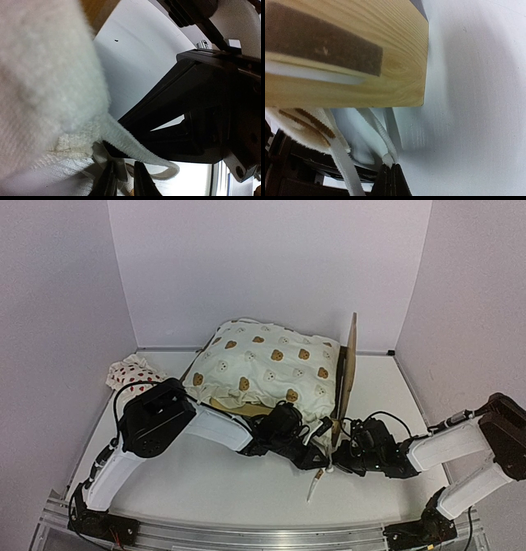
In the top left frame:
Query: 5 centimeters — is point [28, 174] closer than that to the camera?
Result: no
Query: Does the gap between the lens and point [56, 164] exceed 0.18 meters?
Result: no
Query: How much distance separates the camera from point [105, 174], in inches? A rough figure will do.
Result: Around 3 inches.
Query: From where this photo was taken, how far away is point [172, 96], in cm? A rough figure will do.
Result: Maybe 6 centimeters.
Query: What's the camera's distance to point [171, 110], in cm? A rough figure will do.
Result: Roughly 7 centimeters.
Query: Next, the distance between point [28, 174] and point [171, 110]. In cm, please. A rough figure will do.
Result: I get 9 centimeters.
